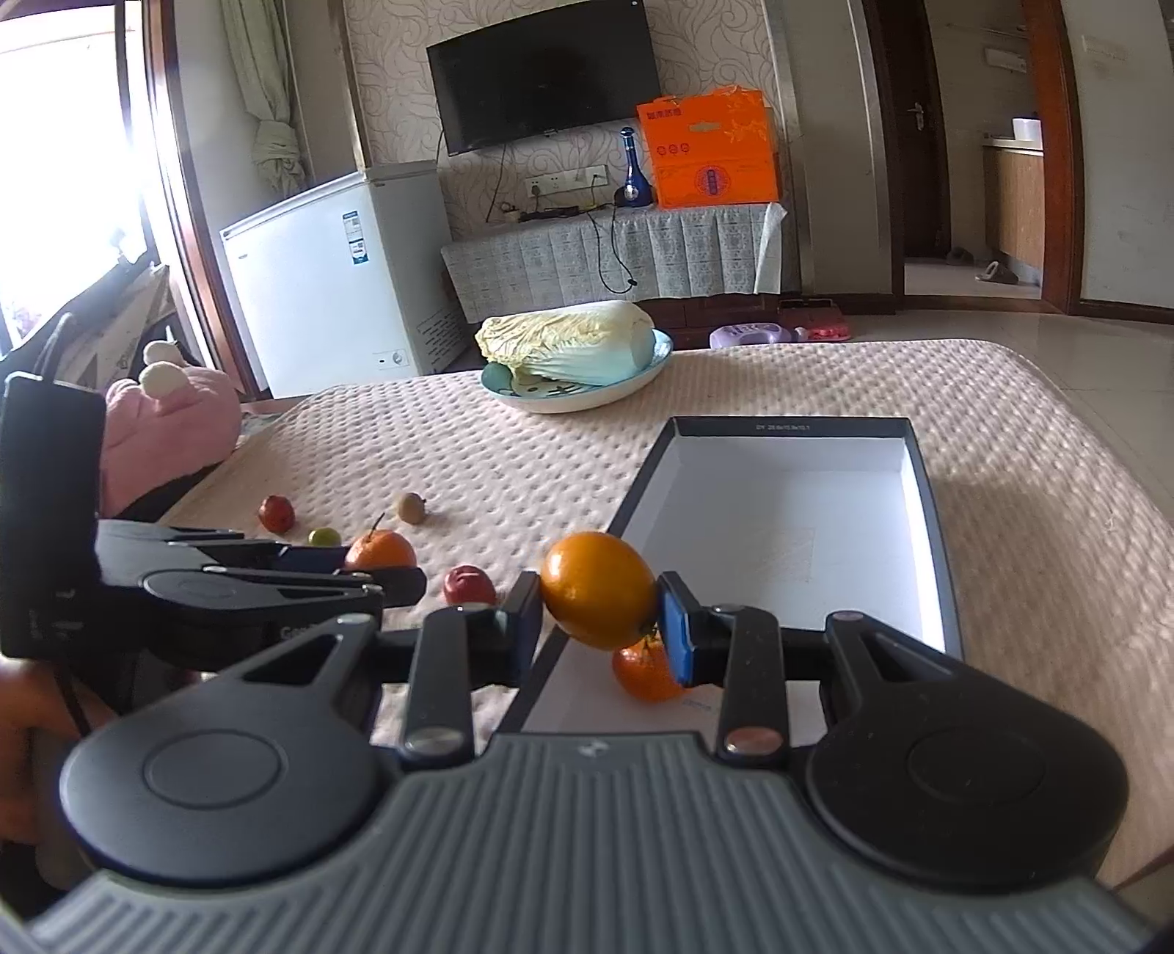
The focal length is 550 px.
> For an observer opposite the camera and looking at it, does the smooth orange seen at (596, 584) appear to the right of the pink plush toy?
no
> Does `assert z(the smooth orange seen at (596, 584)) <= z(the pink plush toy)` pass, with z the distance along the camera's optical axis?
yes
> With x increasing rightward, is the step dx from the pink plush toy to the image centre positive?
yes
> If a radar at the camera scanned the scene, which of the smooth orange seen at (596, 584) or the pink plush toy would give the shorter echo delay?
the smooth orange
